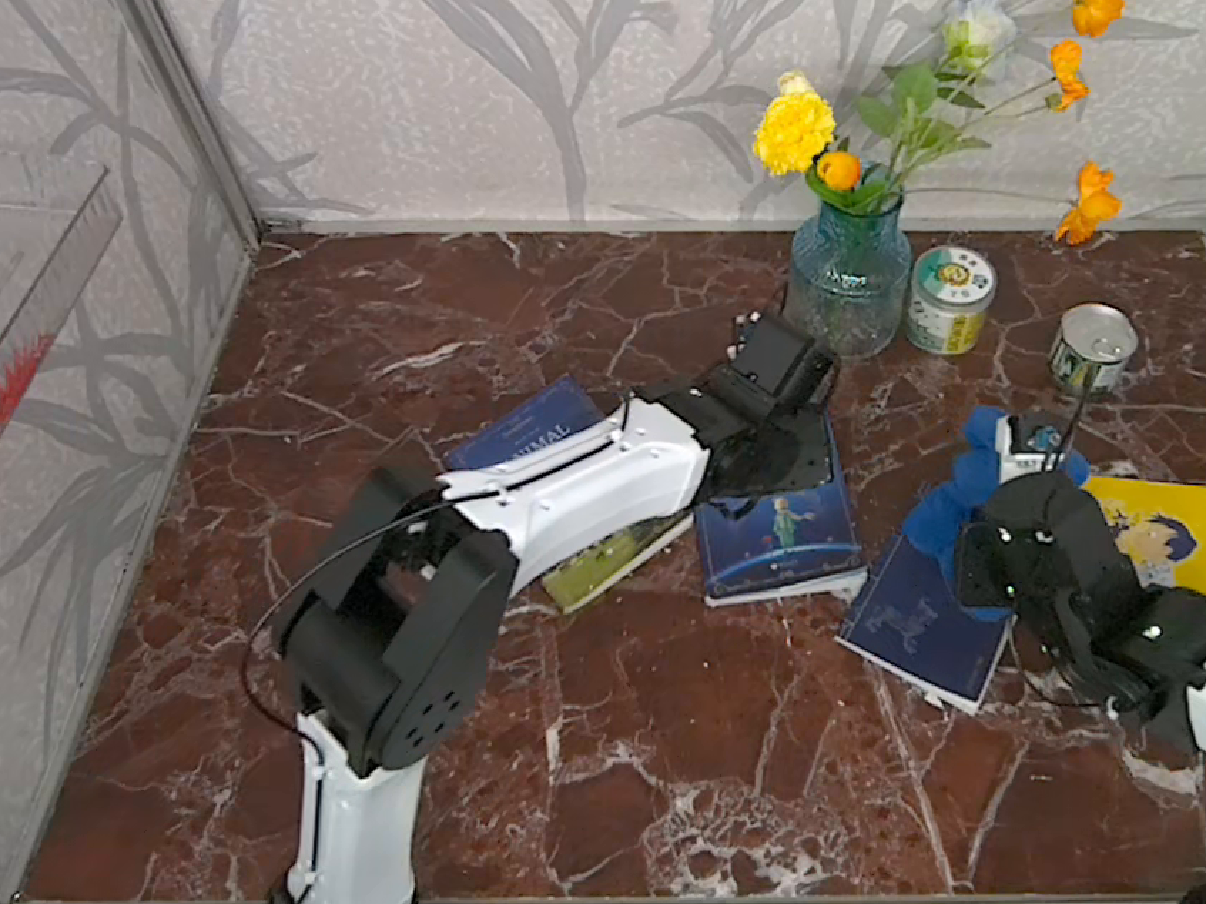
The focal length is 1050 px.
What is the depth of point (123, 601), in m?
0.984
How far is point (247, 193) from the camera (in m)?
1.225
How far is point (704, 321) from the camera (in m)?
1.161
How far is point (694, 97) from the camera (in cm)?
114.4
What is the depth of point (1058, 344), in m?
1.076
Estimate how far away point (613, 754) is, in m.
0.855
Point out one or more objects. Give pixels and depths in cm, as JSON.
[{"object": "green labelled tin can", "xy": [952, 285], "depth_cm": 106.9}, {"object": "glass vase with flowers", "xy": [848, 278], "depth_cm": 103.3}]
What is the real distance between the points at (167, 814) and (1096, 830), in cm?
73.3
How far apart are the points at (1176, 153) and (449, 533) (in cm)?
99.7
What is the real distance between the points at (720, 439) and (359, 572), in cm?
23.5
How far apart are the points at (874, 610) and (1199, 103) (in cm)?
67.3
